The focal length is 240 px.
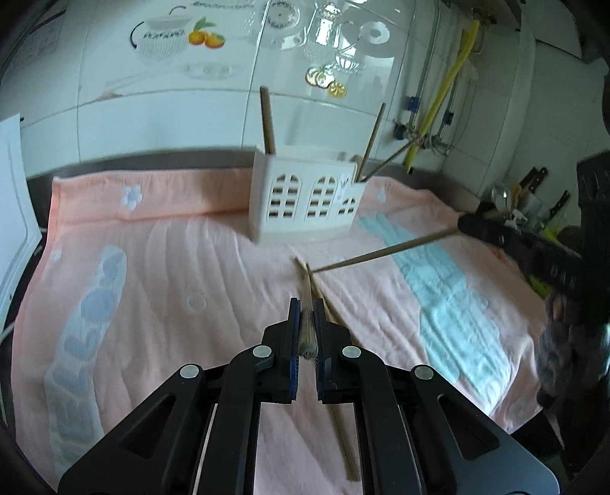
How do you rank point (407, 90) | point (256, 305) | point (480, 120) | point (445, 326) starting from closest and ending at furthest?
point (256, 305)
point (445, 326)
point (407, 90)
point (480, 120)

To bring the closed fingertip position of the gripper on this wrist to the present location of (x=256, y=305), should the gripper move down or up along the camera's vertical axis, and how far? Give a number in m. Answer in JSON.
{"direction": "down", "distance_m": 0.035}

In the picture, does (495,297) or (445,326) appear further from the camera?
(495,297)

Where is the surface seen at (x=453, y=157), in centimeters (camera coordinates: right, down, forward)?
(48.5, -29.7, 63.2)

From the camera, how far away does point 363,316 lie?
28.6 centimetres

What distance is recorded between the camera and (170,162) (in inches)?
13.24

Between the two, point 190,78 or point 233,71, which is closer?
point 190,78

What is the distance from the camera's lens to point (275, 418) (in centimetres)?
16.5

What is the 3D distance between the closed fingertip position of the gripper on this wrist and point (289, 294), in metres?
0.17

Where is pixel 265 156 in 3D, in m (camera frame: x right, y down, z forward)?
(-0.054, -0.116, 0.284)

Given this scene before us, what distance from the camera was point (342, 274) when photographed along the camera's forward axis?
13.61 inches

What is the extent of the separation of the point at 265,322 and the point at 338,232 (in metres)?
0.23

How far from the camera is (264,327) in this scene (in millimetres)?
244

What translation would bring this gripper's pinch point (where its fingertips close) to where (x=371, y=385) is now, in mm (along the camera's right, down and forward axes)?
(19, 5, -73)

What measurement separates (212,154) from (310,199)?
19.4 centimetres

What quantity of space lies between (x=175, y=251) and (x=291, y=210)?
0.602ft

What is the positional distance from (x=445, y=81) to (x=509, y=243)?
54.6 centimetres

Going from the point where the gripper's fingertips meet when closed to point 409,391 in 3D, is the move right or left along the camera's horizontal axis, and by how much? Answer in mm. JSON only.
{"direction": "right", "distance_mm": 32}

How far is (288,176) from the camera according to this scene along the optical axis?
31.0 centimetres

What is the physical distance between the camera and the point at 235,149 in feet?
1.31

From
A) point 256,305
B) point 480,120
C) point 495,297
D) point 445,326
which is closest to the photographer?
point 256,305

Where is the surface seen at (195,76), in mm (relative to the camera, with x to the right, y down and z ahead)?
(-186, -282, 280)

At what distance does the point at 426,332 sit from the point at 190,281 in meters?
0.32

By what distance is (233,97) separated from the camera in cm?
33.6

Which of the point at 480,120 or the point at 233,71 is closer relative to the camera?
the point at 233,71

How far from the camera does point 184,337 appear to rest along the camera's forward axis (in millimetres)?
206

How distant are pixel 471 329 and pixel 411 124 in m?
0.47
